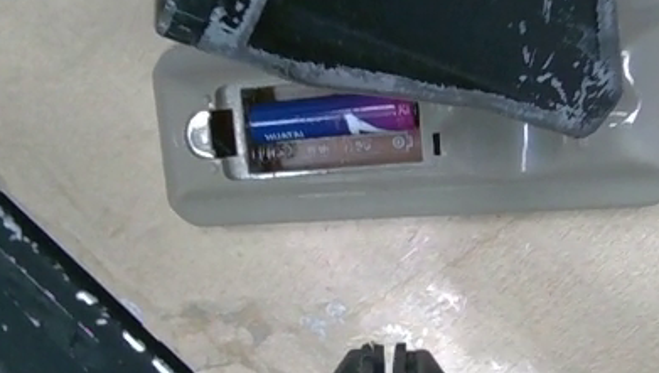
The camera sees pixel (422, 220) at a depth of 0.196 meters.
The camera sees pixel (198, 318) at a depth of 0.223 meters.
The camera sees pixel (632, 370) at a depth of 0.181 meters.
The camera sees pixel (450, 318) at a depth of 0.196 meters.
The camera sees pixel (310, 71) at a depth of 0.103 meters.
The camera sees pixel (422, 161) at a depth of 0.174 meters.
